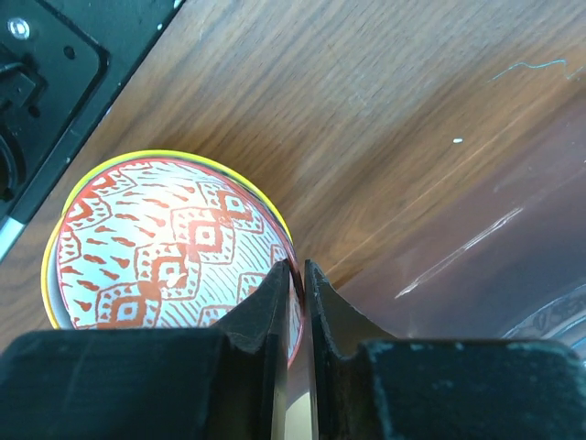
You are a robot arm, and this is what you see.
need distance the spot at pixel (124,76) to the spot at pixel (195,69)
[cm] 3.9 cm
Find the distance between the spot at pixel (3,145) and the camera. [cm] 19.6 cm
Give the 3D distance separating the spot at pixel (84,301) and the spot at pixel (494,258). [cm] 26.2 cm
